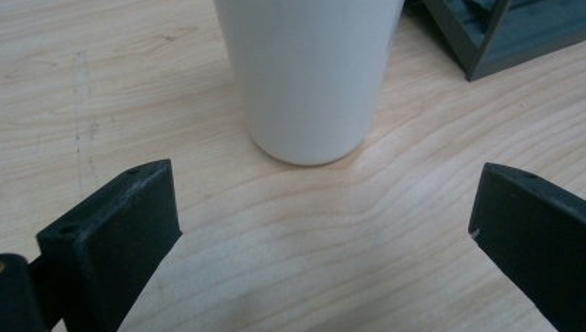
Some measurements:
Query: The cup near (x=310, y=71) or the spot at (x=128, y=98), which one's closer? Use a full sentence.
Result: When the spot at (x=128, y=98) and the cup near (x=310, y=71) are compared by distance to the camera, the closer is the cup near (x=310, y=71).
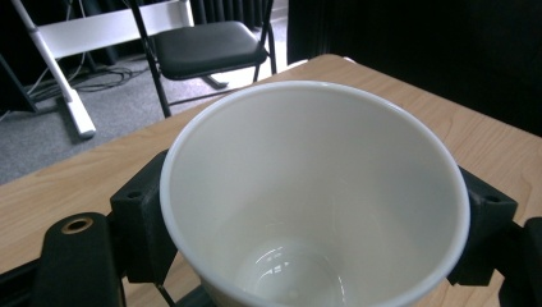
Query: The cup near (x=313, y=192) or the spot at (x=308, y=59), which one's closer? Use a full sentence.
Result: When the spot at (x=308, y=59) and the cup near (x=313, y=192) are compared by distance to the camera, the closer is the cup near (x=313, y=192).
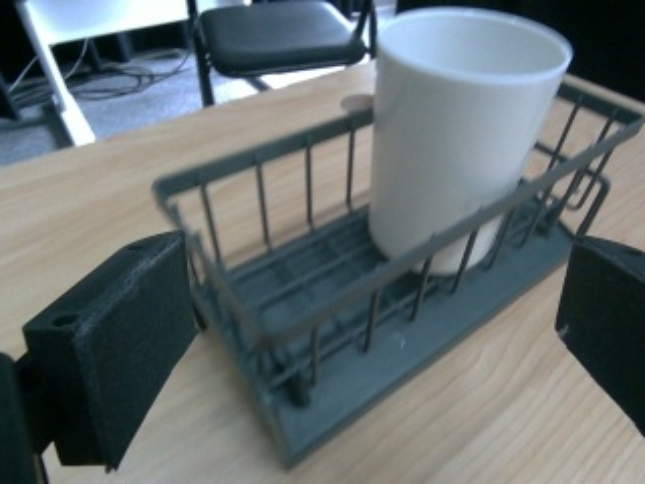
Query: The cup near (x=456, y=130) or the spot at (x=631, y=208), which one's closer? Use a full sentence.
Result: When the spot at (x=631, y=208) and the cup near (x=456, y=130) are compared by distance to the camera, the closer is the cup near (x=456, y=130).
